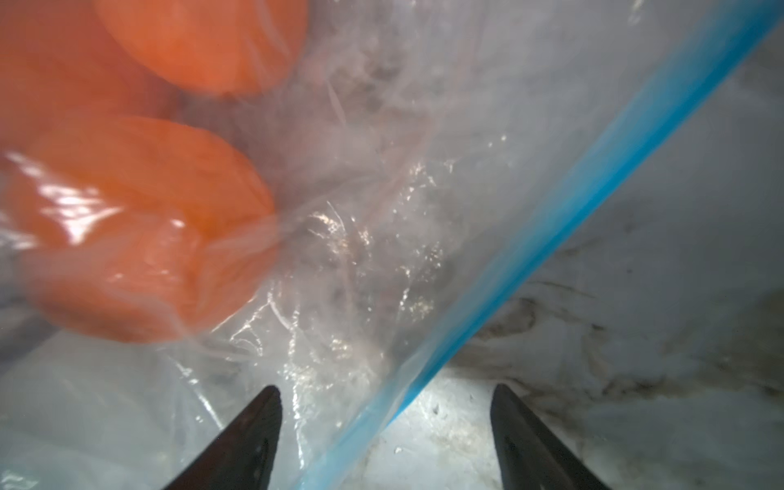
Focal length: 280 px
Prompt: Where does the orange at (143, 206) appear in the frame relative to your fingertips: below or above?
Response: Above.

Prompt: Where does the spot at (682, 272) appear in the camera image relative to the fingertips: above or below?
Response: Above.

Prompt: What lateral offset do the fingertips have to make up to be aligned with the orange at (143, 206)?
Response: 2.5 inches to the left.

